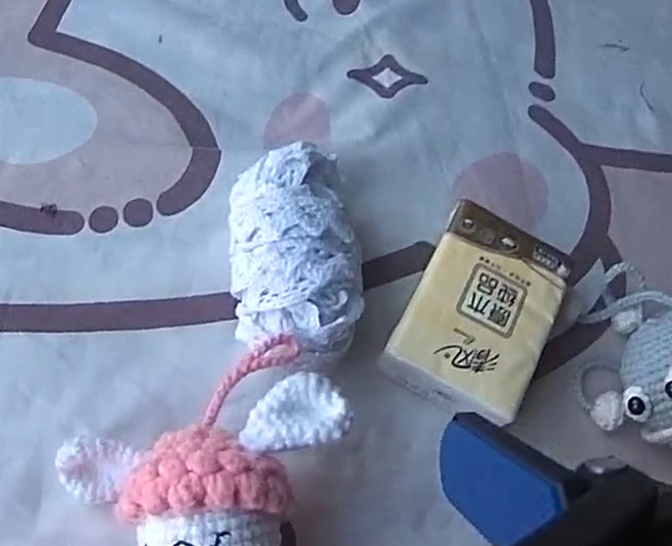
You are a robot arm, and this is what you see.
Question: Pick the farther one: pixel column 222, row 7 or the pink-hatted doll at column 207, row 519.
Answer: pixel column 222, row 7

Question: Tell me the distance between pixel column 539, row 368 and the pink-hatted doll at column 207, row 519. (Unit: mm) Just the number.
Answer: 150

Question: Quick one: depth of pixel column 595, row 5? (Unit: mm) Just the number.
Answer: 407

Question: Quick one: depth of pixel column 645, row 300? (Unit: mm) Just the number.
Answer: 307

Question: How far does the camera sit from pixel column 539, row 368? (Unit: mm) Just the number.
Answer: 303

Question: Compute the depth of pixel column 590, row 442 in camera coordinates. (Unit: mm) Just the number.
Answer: 297

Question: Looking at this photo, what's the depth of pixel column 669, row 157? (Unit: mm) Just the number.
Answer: 368

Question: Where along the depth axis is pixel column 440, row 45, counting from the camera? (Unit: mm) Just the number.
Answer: 365

